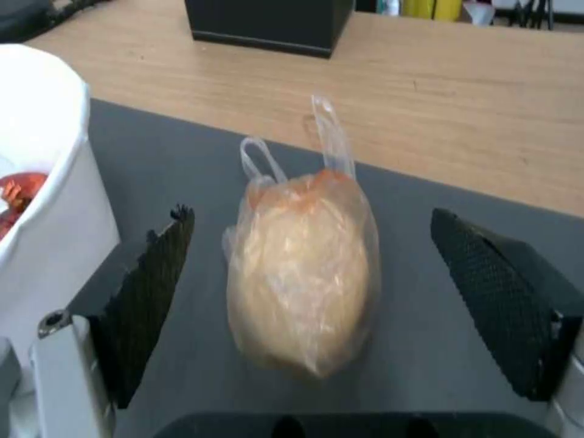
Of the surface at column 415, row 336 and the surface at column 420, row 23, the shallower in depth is the surface at column 415, row 336.
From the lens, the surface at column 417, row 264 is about 19 cm away.
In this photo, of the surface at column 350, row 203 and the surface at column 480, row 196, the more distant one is the surface at column 480, row 196.
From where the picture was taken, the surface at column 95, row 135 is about 30 cm away.
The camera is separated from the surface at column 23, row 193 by 21 cm.
